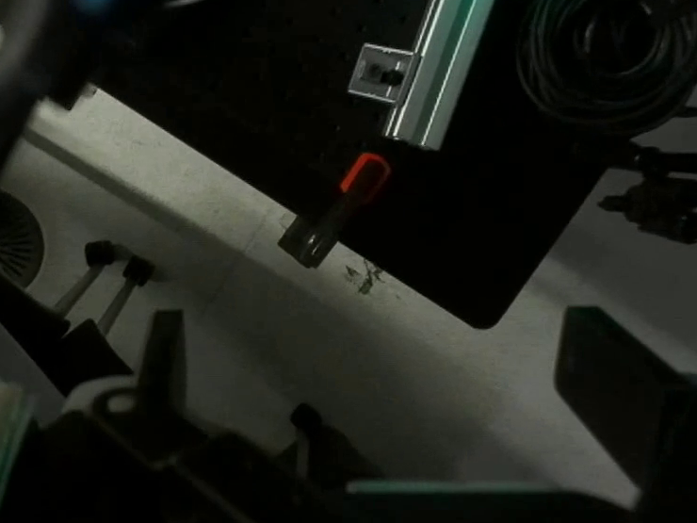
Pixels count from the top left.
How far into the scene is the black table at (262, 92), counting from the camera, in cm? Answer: 55.5 centimeters.
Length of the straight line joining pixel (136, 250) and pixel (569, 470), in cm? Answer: 102.4 centimeters.
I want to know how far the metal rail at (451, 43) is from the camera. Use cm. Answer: 52.6 centimeters.
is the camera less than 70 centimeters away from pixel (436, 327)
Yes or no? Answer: No.
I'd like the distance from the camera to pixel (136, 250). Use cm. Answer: 133.2 centimeters.
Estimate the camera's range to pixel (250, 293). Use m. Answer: 1.380 meters.
